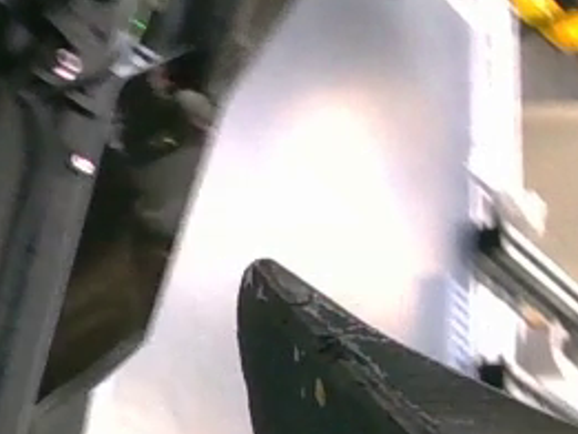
How much distance lies between pixel (x=322, y=96) and pixel (x=36, y=271), point to point, in centimeters? 32.0 cm
What's the camera depth reading for pixel (x=306, y=189), in centimeters? 68.1 cm
What's the 3D distance pixel (x=200, y=311) to pixel (x=167, y=189), in centimeters? 38.3 cm
What's the depth to pixel (x=357, y=36), in centimeters? 79.3 cm
At what distance from the camera does pixel (x=213, y=284) appear, in centimeters? 57.8 cm
Would you say pixel (x=322, y=96) sits under 100 cm away from the camera? Yep
What's the distance from my viewpoint to pixel (x=36, y=271), in centimeters? 46.6 cm
How far from the camera would you say pixel (x=167, y=189) is, in centimeters? 18.6 cm
